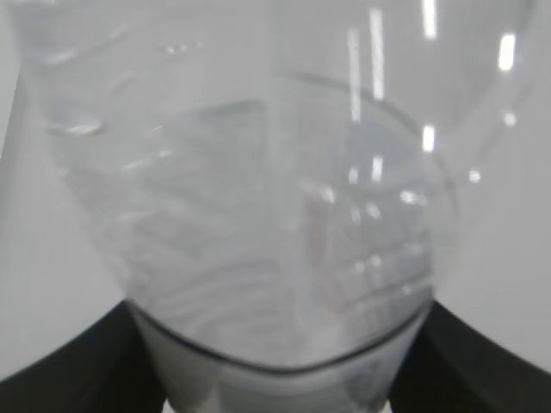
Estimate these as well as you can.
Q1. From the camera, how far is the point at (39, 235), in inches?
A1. About 17.0 inches from the camera.

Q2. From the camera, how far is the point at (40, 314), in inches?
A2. About 15.8 inches from the camera.

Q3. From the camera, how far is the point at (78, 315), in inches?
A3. About 15.7 inches from the camera.

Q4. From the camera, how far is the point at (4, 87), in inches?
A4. About 18.5 inches from the camera.

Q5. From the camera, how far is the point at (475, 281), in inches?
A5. About 13.0 inches from the camera.

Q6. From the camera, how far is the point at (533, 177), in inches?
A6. About 13.2 inches from the camera.

